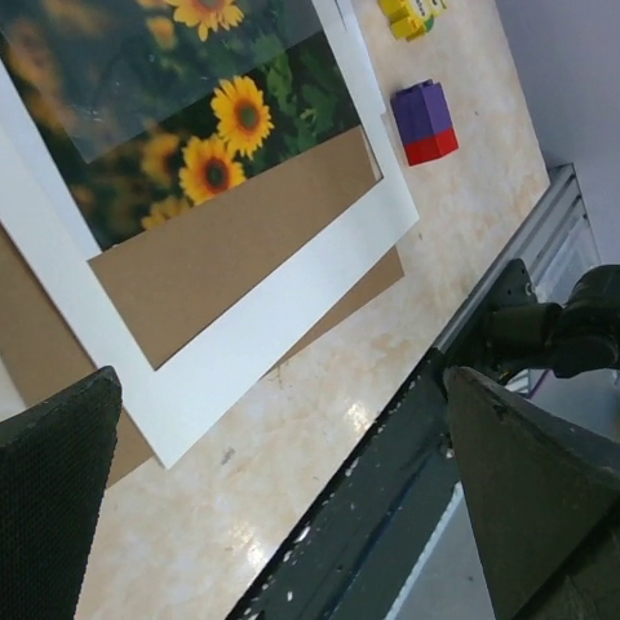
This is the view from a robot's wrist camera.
Prompt: Along the gripper's pointing direction, how far is the fingertip plane from the small coloured block at (421,113)?
Response: roughly 33.2 centimeters

Prompt: What lateral correction lines the TCP up with the small coloured block at (421,113)?
Response: right: 11.1 centimeters

